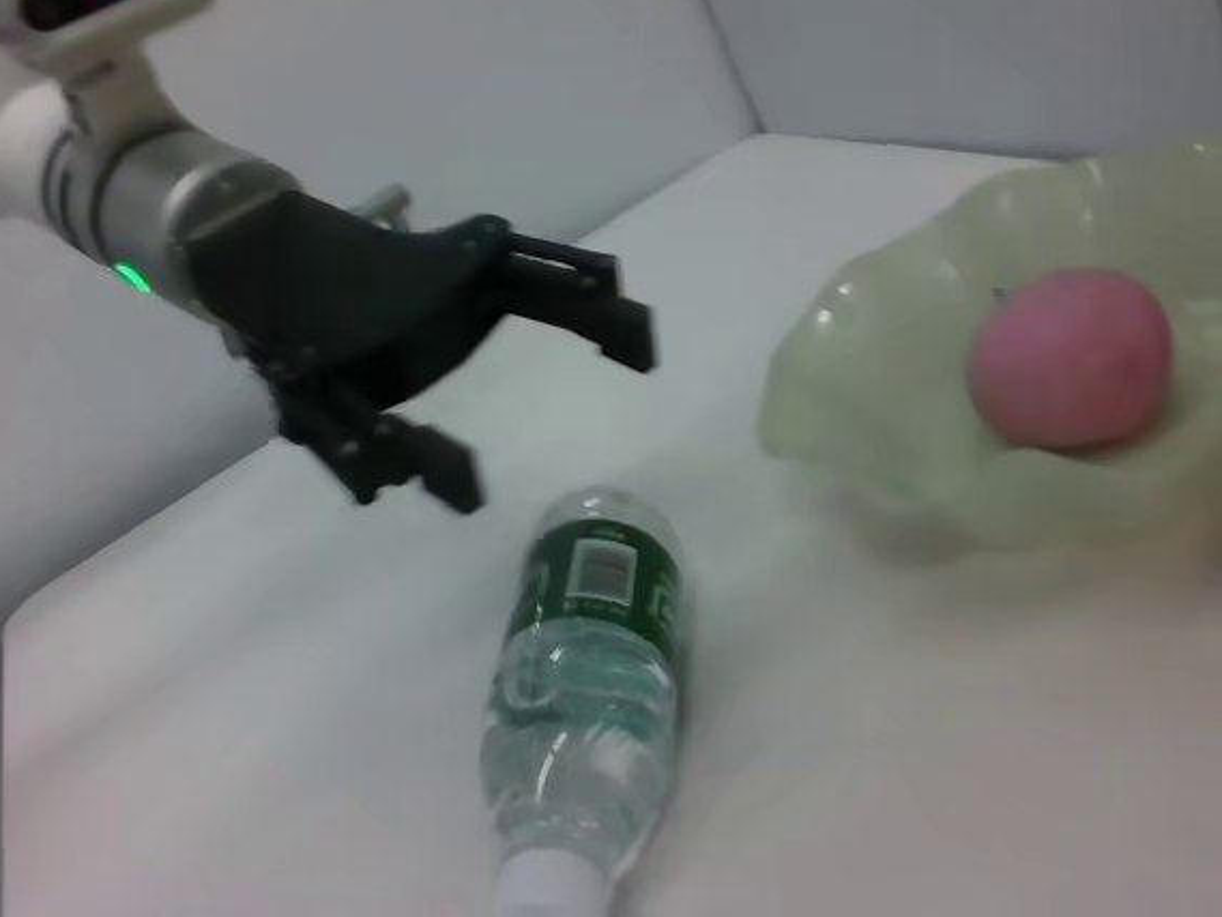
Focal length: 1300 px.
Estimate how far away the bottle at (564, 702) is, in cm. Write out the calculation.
Physical size ≈ 6.0 cm
Edges: (488, 697), (681, 712)
Size in the image = √((681 - 488)² + (712 - 697)²) = 194 px
Depth = focal length × physical size / size in the image = 1300 × 6.0 / 194 = 40.2 cm
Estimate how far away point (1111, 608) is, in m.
0.393
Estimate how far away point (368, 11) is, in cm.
83.3
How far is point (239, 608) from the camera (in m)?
0.663
